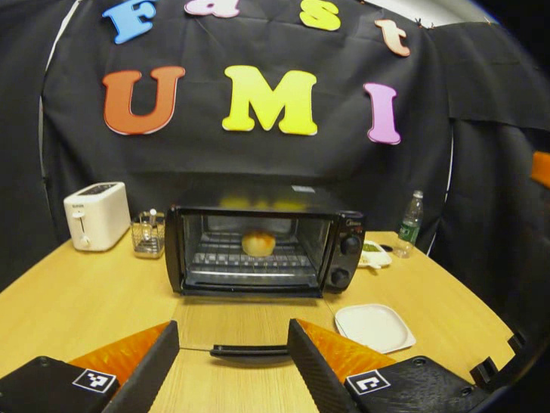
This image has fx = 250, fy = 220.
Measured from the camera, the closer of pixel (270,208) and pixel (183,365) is pixel (183,365).
